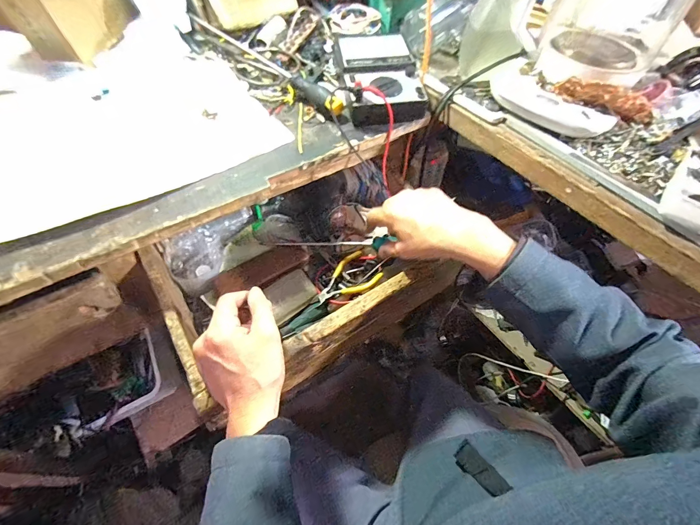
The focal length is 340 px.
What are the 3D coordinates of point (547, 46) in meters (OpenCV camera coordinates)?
(0.276, -0.302, 0.468)

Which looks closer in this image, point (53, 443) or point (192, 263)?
point (192, 263)

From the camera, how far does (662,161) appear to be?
39.5 cm

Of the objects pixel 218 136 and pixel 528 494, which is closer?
pixel 528 494

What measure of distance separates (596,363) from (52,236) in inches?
22.96

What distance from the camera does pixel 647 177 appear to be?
15.45 inches

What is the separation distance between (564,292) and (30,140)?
2.263ft

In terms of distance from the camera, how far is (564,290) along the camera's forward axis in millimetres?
335

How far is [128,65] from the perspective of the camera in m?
0.521

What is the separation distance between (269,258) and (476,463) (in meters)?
0.423

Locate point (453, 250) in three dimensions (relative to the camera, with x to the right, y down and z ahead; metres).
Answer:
(0.113, -0.013, 0.365)

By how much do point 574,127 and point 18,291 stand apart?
651 mm

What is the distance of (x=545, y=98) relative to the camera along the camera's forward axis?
45.0 centimetres

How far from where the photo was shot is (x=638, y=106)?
0.417m

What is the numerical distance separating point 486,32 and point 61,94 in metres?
0.635

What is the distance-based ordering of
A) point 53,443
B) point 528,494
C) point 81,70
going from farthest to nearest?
point 53,443, point 81,70, point 528,494

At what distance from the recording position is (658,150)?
15.88 inches

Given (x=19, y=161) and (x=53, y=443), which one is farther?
(x=53, y=443)

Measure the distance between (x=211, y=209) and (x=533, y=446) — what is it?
0.530 m

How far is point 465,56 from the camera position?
20.69 inches

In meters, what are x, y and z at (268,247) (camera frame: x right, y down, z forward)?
(-0.134, -0.024, 0.548)

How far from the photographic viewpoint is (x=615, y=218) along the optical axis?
389 millimetres

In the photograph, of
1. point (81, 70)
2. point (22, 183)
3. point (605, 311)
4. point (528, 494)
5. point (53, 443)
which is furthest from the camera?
point (53, 443)
